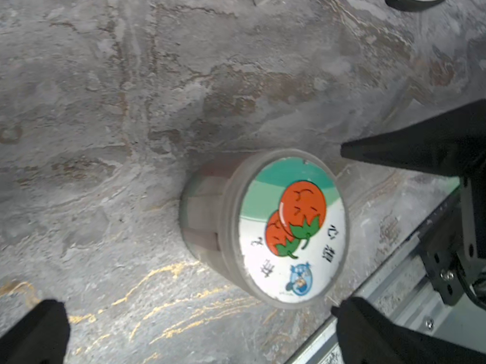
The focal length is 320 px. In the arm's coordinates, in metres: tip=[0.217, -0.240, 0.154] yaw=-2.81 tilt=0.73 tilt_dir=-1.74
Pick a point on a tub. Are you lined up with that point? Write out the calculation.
Tub: pixel (287, 226)
Spot straight below the gripper: (124, 244)
Gap right in the picture ≈ 0.076 m
Gap up in the picture ≈ 0.016 m
Picture right, in the arm's axes = (cos(yaw), sin(yaw)) = (cos(-2.81), sin(-2.81)) = (-0.946, -0.326)
Picture up, in the arm's axes = (-sin(yaw), cos(yaw)) = (0.326, -0.946)
Move = gap right × picture right + gap up × picture up = 0.076 × (-0.946, -0.326) + 0.016 × (0.326, -0.946) = (-0.067, -0.040) m
Target = tip + move = (0.217, -0.240) + (-0.067, -0.040) = (0.150, -0.280) m
Length of the move = √((-0.067)² + (-0.040)²) = 0.078 m
Lined up (within 0.02 m)? 0.078 ≥ 0.02, so no
